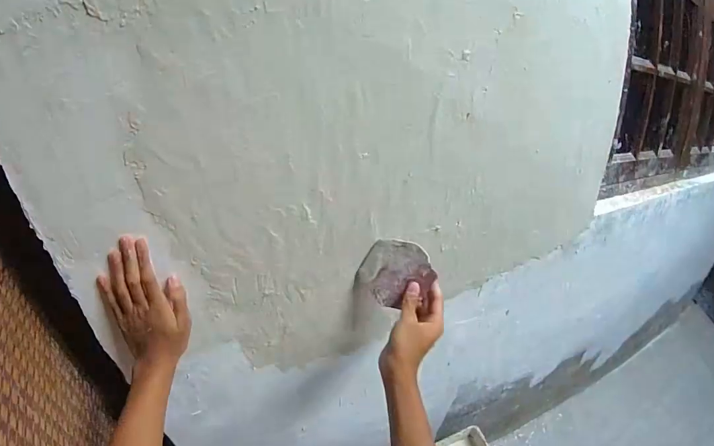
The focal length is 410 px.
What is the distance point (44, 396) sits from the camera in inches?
15.54

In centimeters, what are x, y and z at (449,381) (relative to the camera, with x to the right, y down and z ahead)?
(24.3, 37.2, 93.0)

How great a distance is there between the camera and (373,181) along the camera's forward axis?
0.499m

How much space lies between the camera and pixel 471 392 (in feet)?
3.417

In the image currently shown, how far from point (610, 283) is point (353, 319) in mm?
918

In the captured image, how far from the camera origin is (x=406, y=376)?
48.5 centimetres

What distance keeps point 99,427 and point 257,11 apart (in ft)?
2.313

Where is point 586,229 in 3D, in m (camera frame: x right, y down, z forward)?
(0.519, -0.010, 0.806)

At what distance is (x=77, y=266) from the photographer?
385 millimetres

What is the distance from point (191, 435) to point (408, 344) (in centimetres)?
49.2

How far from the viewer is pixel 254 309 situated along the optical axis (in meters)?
0.535

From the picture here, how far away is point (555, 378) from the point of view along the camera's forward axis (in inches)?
53.17

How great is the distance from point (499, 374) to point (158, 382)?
0.943 metres

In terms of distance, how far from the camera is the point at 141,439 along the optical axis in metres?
0.351

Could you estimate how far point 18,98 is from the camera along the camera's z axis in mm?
267

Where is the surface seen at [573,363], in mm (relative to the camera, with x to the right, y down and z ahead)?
(872, 479, 1349)
